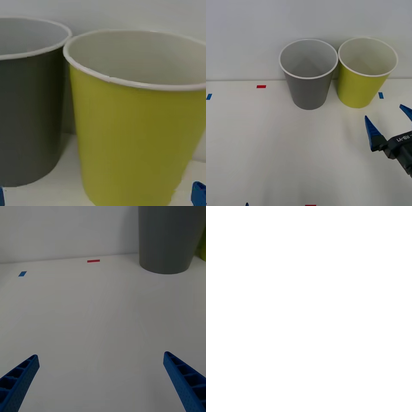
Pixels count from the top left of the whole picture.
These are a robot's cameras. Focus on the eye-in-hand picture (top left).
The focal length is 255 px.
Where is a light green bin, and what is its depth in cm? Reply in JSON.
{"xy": [144, 138], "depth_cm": 27.2}
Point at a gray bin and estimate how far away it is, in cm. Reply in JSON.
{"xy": [6, 106], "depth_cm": 31.6}
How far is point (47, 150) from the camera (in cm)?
41.0
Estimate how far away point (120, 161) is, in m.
0.304
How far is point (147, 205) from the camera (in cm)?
35.7
